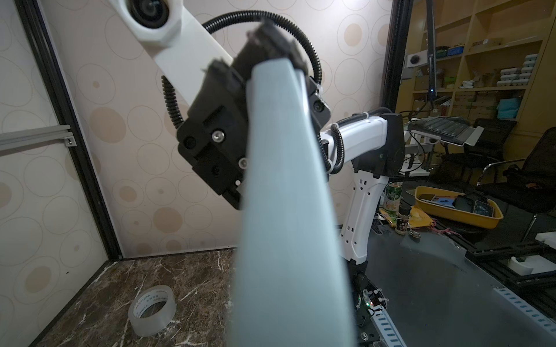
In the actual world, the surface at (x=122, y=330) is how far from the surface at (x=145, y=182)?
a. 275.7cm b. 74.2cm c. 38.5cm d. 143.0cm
b
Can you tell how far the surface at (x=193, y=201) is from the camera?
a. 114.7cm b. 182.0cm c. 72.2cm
c
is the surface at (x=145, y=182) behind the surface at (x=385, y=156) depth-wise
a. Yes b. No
a
